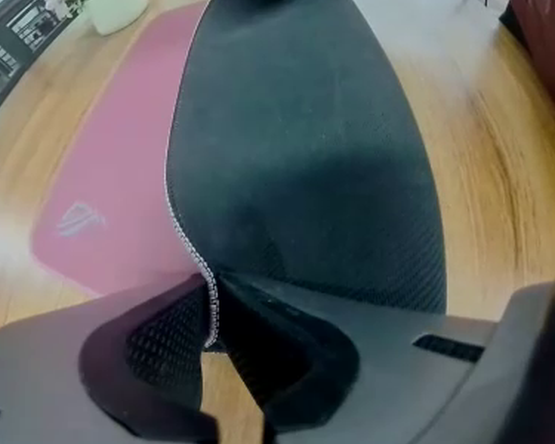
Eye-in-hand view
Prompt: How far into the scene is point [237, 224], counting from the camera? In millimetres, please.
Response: 126 millimetres

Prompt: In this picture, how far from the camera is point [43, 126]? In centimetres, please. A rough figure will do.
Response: 18 centimetres

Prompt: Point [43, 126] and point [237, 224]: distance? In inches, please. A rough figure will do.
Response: 13 inches

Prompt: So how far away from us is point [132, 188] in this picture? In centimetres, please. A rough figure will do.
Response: 14 centimetres

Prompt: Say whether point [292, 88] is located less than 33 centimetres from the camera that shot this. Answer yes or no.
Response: Yes

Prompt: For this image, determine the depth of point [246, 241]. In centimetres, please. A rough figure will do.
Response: 13 centimetres

